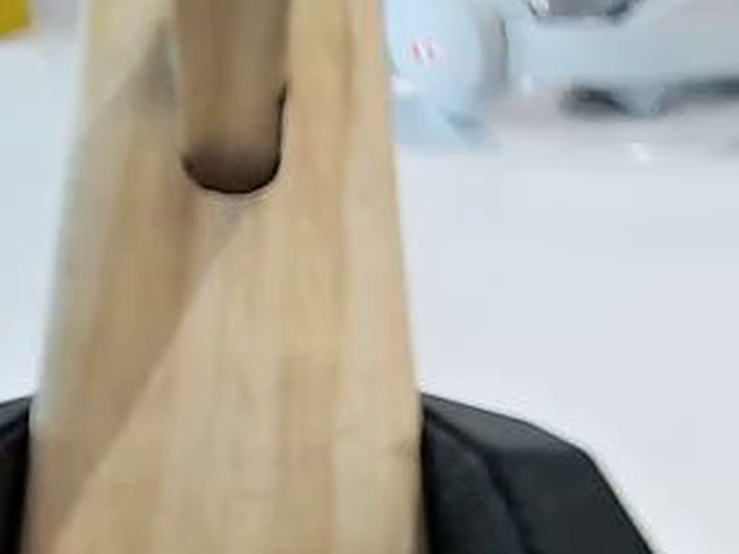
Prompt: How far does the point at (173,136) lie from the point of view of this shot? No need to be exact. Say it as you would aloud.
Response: Nine centimetres.

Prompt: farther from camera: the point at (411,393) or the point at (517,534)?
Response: The point at (411,393).

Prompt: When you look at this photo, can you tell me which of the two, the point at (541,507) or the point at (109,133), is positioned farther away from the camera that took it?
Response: The point at (109,133).

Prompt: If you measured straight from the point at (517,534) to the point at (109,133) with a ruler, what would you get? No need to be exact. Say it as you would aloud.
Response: Six centimetres.

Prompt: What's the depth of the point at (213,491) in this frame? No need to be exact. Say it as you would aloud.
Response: Seven centimetres.

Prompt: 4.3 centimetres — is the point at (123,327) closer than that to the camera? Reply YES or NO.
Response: NO.

